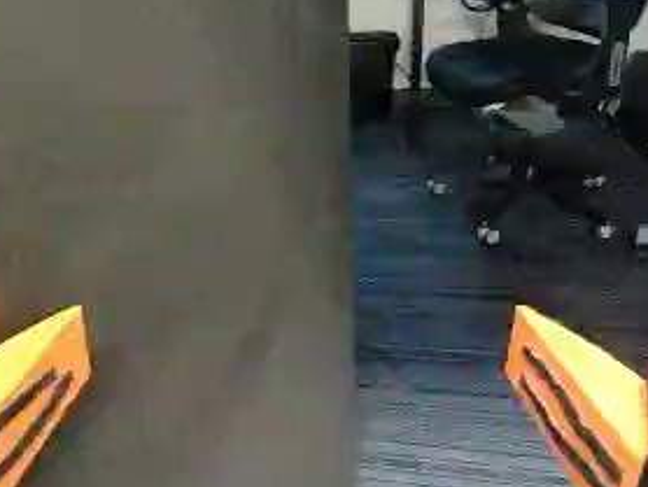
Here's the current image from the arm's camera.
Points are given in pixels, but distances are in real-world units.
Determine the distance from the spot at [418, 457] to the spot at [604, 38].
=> 1.2 m.
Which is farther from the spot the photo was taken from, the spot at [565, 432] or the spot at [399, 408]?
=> The spot at [399, 408].
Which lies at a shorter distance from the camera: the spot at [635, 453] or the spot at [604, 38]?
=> The spot at [635, 453].
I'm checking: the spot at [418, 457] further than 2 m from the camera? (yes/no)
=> No.
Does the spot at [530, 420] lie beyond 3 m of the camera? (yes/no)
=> No.
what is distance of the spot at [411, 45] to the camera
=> 2.8 m.
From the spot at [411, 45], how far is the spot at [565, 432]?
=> 2.8 m.
